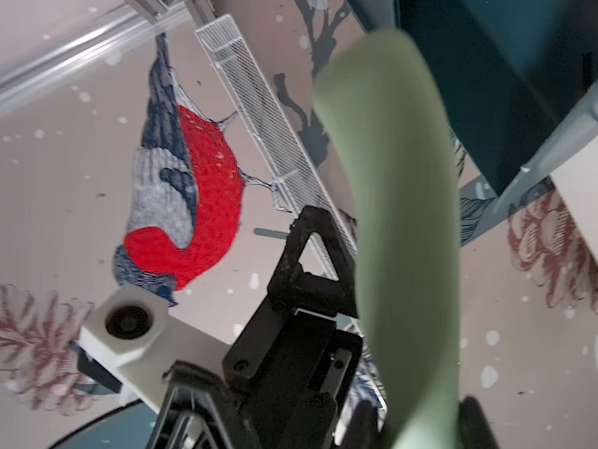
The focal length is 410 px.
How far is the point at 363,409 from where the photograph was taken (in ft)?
0.296

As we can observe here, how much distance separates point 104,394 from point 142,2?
546 mm

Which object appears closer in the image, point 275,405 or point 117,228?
point 275,405

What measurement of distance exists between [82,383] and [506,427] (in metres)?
0.671

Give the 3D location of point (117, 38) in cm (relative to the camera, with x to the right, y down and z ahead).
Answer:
(-26.0, -26.4, 69.4)

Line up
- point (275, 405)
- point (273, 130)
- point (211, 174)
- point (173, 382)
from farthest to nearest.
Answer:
point (211, 174), point (273, 130), point (275, 405), point (173, 382)

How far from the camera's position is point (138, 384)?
233 millimetres

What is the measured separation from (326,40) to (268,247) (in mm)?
327

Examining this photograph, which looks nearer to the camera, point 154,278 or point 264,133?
point 264,133

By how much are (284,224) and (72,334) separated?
349 mm

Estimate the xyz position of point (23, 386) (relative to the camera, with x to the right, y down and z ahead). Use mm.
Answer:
(-388, 218, 775)

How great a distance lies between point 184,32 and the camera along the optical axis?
70.4 centimetres

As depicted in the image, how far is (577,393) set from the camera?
63.3cm

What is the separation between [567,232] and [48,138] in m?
0.842

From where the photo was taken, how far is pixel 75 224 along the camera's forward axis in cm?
75.0

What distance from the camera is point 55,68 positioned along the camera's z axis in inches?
27.91

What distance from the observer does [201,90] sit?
709 mm

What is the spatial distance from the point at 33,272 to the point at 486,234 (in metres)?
0.705

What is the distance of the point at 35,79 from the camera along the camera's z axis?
2.342 feet

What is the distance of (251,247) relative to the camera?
2.345 ft

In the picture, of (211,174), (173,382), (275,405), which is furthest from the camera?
(211,174)

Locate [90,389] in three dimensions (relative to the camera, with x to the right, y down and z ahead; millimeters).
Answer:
(-296, 227, 758)

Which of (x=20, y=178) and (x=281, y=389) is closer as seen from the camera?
(x=281, y=389)
